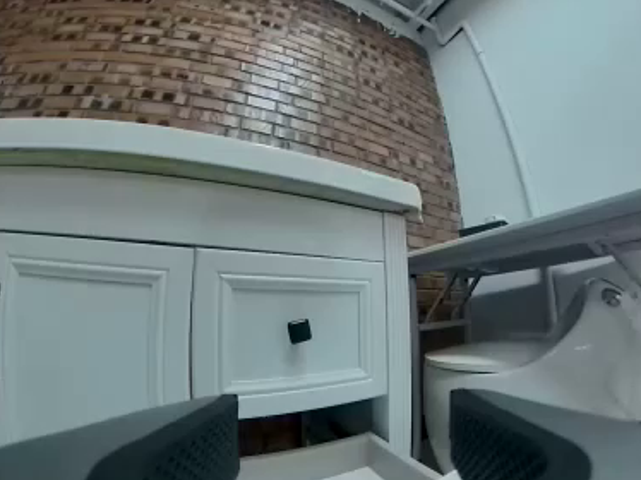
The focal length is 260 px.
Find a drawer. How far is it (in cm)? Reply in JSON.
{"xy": [249, 295], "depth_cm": 31.6}
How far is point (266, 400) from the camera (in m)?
0.301
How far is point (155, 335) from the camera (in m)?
0.255
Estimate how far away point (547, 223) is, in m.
0.386
